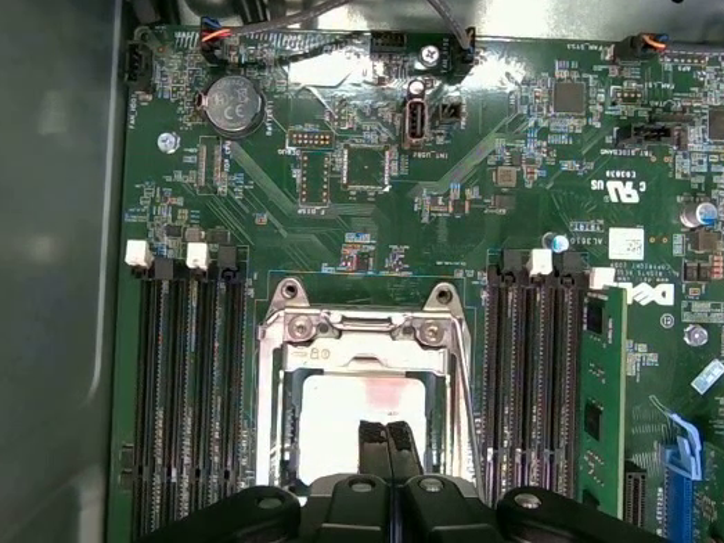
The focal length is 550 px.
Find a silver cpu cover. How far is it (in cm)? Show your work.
Location: (341, 366)
Endpoints: (258, 382), (469, 382)
Span in pixels = 469 - 258 = 211 px
Actual span ~ 7.5 cm
Distance = focal length * actual span / span in pixels = 550 * 7.5 / 211 = 19.5 cm
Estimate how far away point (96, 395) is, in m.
0.19
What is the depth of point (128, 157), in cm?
20.0
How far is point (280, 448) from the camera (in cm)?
19.3
